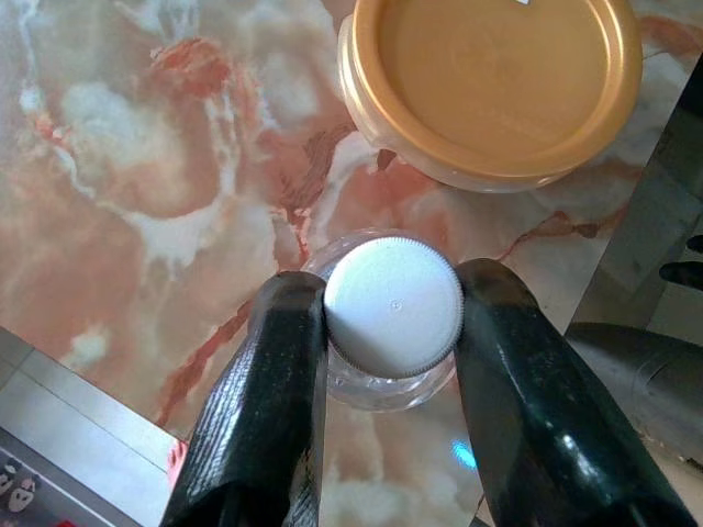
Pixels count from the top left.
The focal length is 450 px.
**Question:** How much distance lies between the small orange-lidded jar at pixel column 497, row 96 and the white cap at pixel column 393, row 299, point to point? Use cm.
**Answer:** Best guess: 14.0 centimeters.

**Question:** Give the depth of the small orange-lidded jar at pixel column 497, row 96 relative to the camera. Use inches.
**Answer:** I'd say 7.5 inches.

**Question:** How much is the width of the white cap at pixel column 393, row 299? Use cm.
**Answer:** About 2.6 centimeters, judging by the image.

